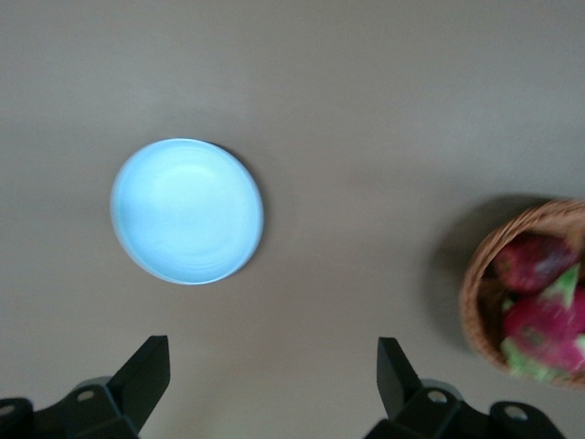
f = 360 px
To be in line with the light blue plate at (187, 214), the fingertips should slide 5.4 in left.
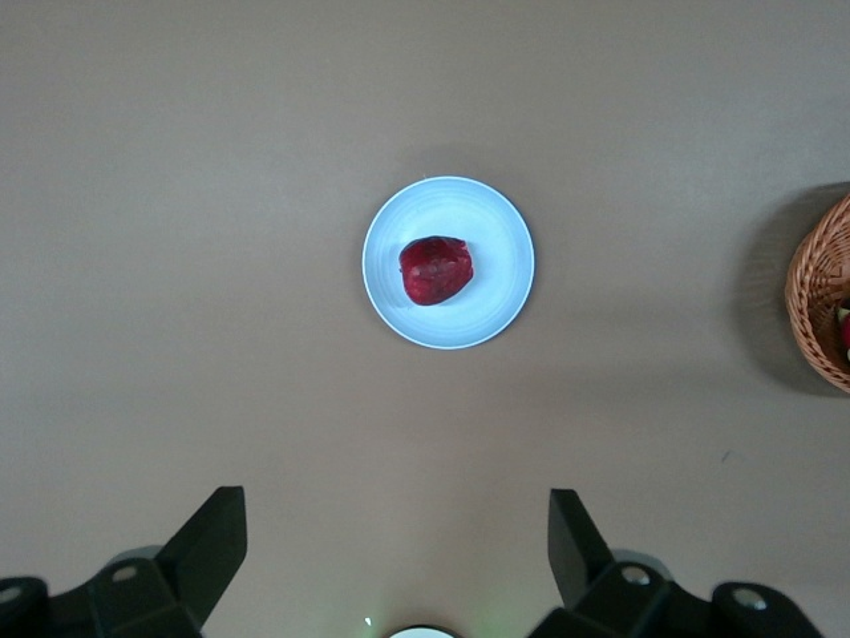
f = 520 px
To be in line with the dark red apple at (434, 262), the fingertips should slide 0.6 in right.
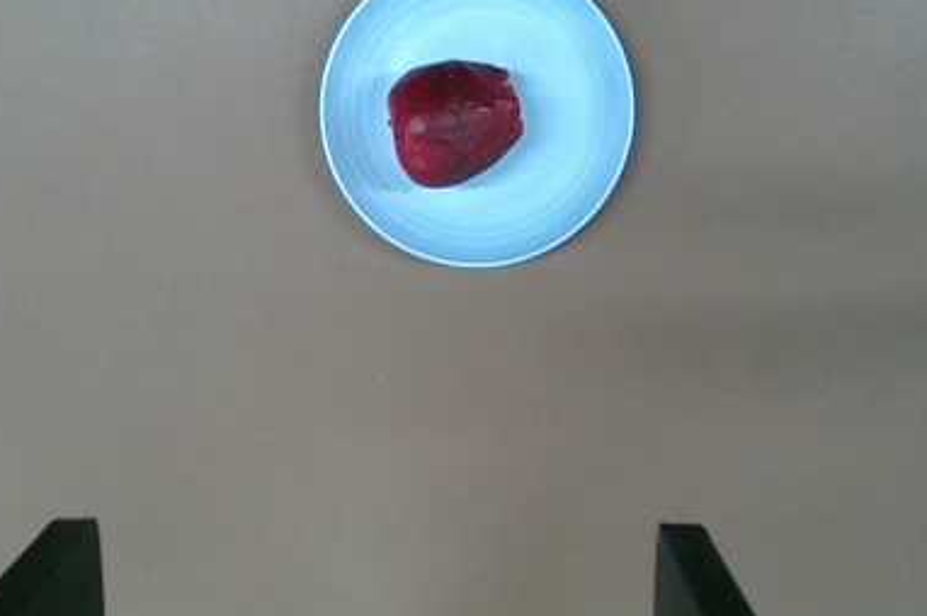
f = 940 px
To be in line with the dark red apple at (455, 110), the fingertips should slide 0.8 in right.
